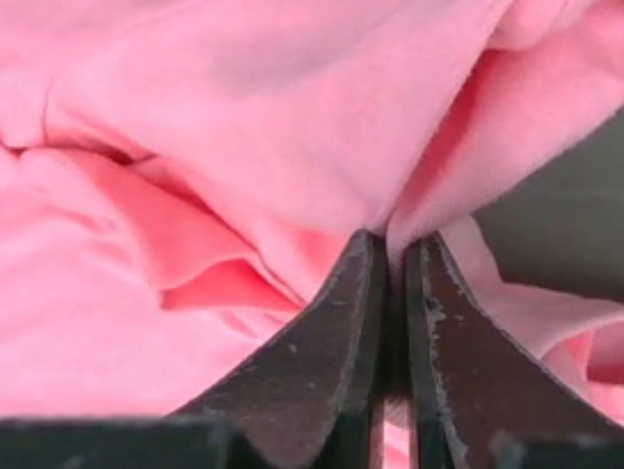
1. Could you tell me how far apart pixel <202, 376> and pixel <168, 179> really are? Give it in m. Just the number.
0.070
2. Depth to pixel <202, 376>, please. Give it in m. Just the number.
0.312
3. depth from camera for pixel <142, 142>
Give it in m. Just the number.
0.275
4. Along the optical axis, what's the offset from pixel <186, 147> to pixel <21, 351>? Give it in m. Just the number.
0.071
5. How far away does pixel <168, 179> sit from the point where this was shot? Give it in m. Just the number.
0.284
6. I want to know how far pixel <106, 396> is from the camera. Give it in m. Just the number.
0.321
